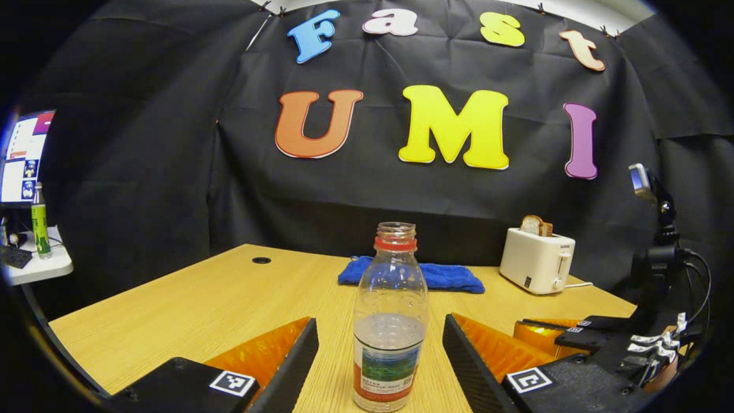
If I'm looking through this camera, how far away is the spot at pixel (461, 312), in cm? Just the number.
41.3

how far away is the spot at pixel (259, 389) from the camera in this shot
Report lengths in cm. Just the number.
6.3

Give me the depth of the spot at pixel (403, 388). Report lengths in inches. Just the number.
6.2

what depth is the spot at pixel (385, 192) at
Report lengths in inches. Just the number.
28.5

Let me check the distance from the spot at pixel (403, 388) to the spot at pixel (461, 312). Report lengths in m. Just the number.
0.301

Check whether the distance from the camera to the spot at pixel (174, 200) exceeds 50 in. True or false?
false

